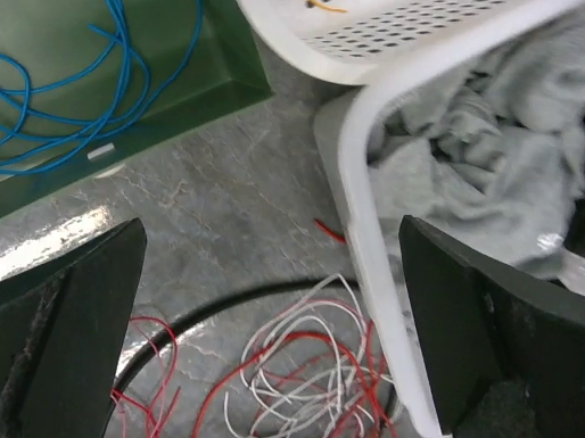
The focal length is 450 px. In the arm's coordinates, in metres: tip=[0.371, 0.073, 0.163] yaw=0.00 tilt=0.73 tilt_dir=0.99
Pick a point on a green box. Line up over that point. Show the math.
Green box: pixel (31, 10)
Going straight down, the gripper lands at: (167, 144)
Gap right in the image ≈ -0.065 m
Gap up in the image ≈ 0.077 m
Image right, in the arm's axes = (cos(yaw), sin(yaw)) = (cos(0.00), sin(0.00)) = (1.000, 0.000)
Image up, in the arm's axes = (-sin(yaw), cos(yaw)) = (0.000, 1.000)
Move = gap right · image right + gap up · image up = -0.065 · (1.000, 0.000) + 0.077 · (0.000, 1.000) = (-0.065, 0.077) m
New position = tip + move = (0.371, 0.073) + (-0.065, 0.077) = (0.306, 0.150) m
Length of the move = √((-0.065)² + 0.077²) = 0.101 m
Already lined up (within 0.02 m)? 0.101 ≥ 0.02, so no
